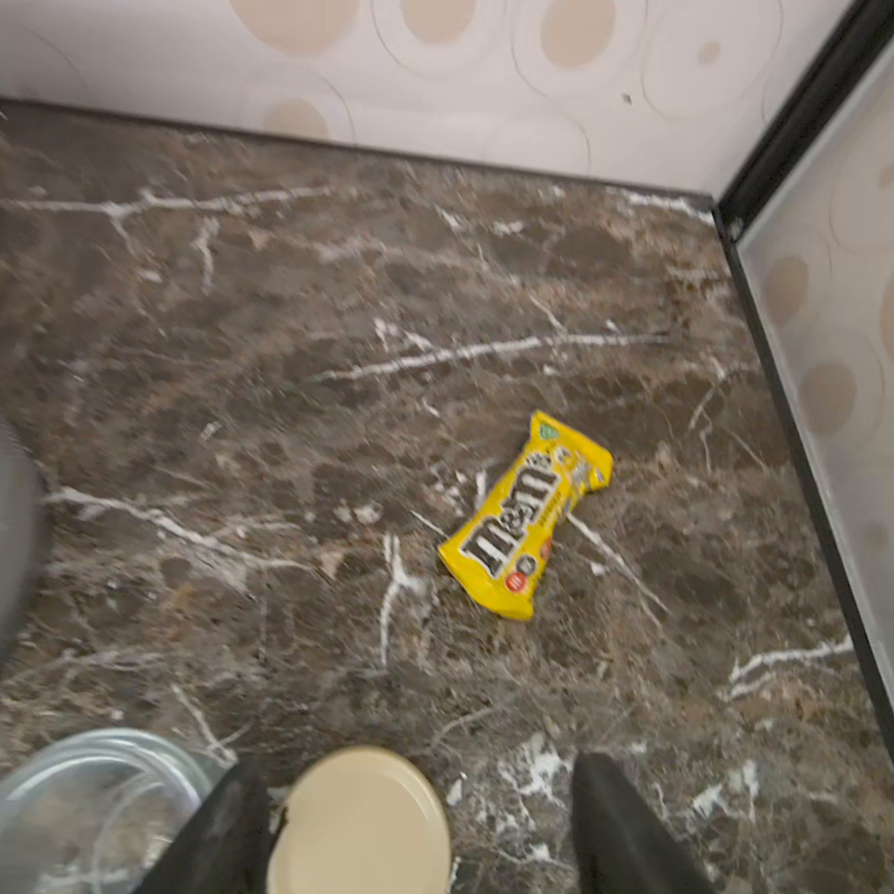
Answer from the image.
The remaining forward travel before the fingers are even with the beige lid is 0.085 m.
To center on the beige lid, the arm must translate left.
